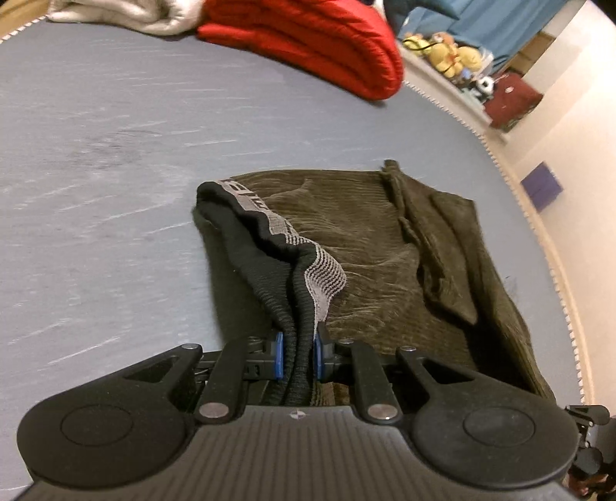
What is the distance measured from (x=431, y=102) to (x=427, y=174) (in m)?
0.888

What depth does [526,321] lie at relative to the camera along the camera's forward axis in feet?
1.627

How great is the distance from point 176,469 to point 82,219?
0.261 meters

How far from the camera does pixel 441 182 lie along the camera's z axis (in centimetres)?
60.6

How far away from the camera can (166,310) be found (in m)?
0.212

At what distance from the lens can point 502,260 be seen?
0.570m

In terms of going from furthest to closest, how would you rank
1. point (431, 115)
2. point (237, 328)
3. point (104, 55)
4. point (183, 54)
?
point (431, 115) > point (183, 54) > point (104, 55) > point (237, 328)

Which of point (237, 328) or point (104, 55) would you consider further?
point (104, 55)

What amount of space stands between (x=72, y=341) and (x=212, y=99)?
0.387 metres

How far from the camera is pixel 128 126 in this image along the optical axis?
0.287 meters

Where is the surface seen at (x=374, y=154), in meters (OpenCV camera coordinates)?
(0.139, -0.203, 0.510)

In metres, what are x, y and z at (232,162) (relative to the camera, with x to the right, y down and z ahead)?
(-0.084, -0.121, 0.331)

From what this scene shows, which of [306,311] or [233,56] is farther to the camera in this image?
[233,56]

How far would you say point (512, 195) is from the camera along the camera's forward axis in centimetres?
100.7

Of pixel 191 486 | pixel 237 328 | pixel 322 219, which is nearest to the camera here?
pixel 191 486

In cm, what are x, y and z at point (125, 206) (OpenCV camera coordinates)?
(-17.0, -5.3, 23.8)

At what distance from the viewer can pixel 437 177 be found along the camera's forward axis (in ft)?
1.995

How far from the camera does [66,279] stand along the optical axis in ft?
0.589

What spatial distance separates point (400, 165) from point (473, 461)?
22.83 inches

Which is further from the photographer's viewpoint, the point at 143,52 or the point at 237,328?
the point at 143,52

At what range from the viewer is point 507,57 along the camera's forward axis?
4.210 ft

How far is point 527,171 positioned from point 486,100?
1.635 feet

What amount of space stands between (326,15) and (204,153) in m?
0.537
